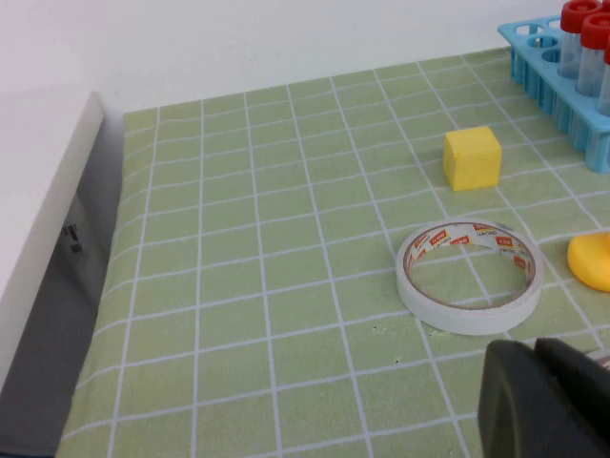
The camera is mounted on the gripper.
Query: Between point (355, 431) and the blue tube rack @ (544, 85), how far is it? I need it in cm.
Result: 39.4 cm
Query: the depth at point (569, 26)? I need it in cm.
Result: 48.2 cm
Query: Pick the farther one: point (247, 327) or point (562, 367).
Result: Point (247, 327)
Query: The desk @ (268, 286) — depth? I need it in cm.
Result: 43.8 cm
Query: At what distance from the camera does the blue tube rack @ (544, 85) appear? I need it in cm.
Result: 56.0 cm
